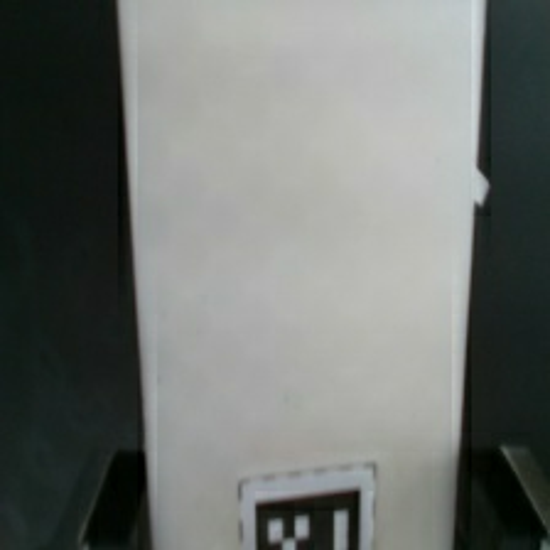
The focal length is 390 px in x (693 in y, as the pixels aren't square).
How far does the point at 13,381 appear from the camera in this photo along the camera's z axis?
0.234m

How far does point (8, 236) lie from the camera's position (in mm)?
223

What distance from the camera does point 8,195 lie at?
21.9cm

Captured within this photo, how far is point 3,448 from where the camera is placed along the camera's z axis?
241 millimetres

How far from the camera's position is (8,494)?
24.4 cm

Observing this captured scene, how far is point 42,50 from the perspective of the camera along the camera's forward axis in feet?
0.685

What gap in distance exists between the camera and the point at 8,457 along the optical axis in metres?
0.241

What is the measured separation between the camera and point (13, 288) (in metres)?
0.227
